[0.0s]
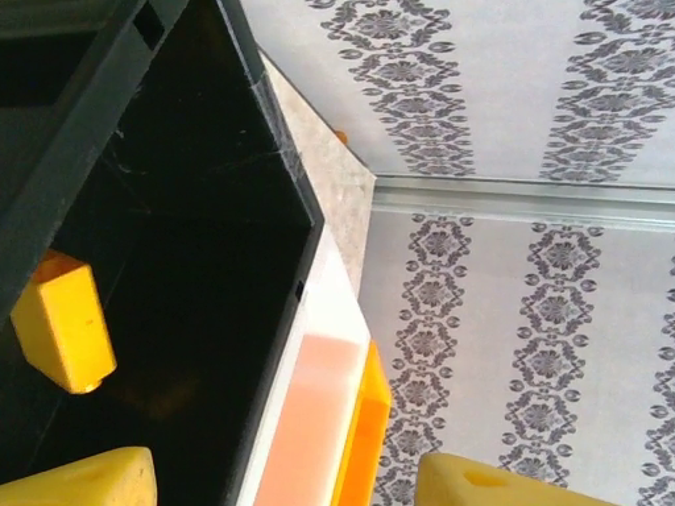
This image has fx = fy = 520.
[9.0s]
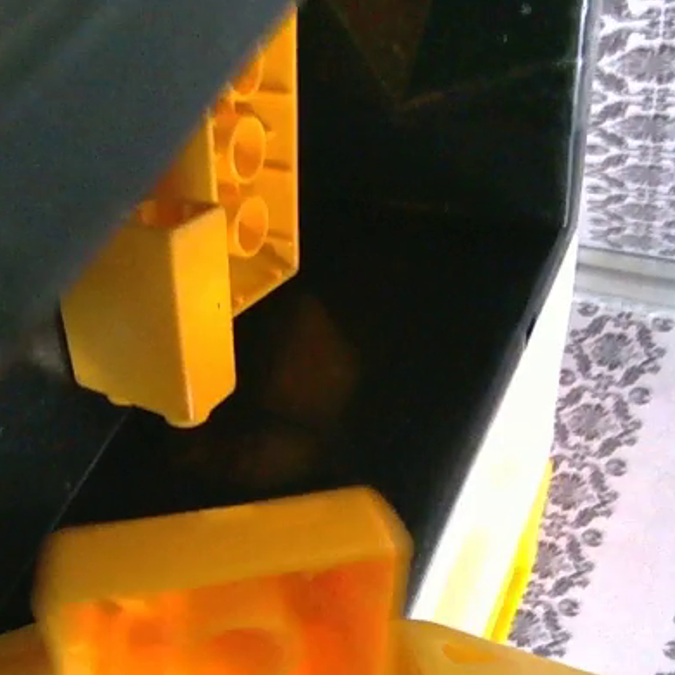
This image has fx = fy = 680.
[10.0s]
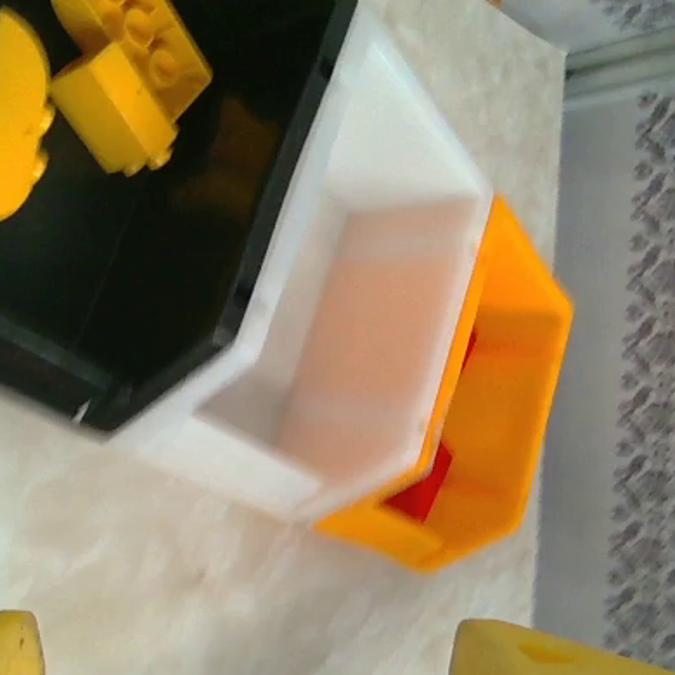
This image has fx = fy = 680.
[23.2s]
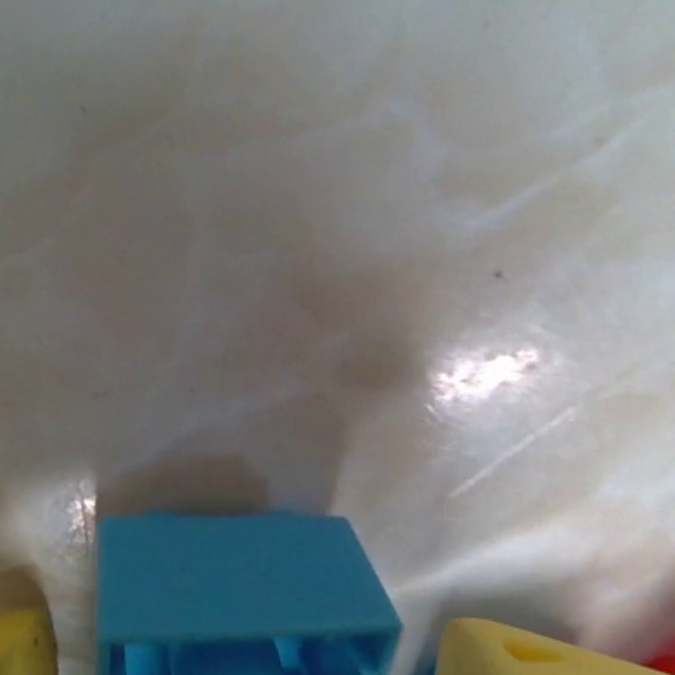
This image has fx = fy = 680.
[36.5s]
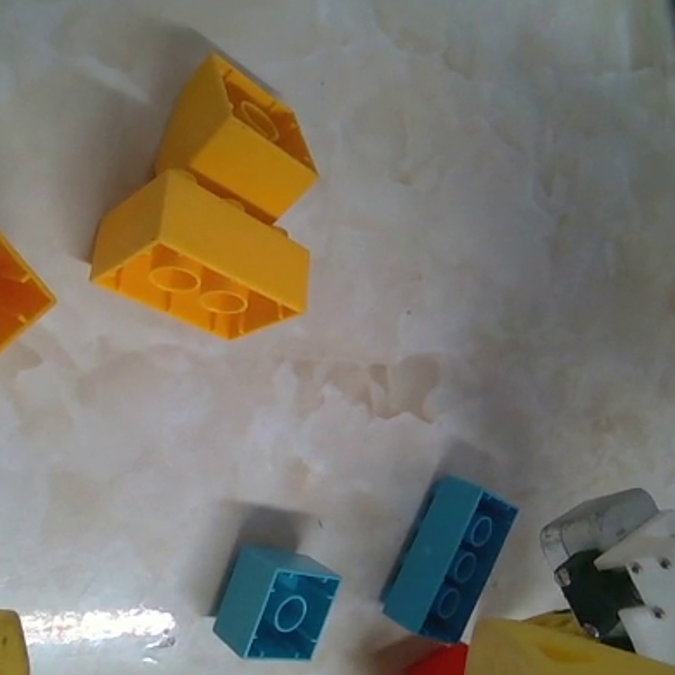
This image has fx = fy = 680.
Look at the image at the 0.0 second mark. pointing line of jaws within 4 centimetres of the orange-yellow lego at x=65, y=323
no
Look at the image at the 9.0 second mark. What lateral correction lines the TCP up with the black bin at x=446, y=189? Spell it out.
right: five centimetres
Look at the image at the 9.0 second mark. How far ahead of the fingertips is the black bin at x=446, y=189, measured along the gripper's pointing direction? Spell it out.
nine centimetres
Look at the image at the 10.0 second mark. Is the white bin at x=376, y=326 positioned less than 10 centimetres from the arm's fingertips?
no
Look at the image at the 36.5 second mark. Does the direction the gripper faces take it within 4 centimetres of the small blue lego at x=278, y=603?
no
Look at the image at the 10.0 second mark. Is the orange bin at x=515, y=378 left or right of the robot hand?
right
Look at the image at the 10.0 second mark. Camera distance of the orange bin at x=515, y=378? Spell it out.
forty-one centimetres
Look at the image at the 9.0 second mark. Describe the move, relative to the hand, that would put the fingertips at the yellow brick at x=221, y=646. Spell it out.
left: zero centimetres; up: one centimetre; back: one centimetre
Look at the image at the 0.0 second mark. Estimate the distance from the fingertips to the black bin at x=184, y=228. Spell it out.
thirteen centimetres
